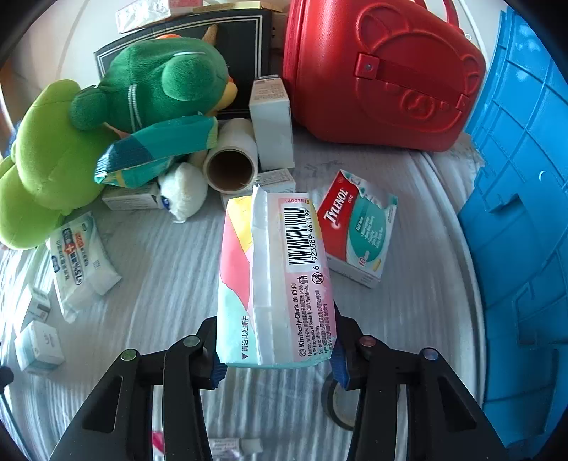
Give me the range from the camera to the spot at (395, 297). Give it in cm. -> Its depth is about 16.5 cm.
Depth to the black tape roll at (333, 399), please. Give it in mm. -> 112 mm from the camera.
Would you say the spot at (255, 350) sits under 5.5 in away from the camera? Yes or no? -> yes
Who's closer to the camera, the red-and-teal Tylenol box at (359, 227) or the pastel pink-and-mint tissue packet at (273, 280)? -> The pastel pink-and-mint tissue packet is closest.
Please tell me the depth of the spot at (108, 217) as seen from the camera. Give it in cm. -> 19.2 cm.
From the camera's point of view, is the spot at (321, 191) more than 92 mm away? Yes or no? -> yes
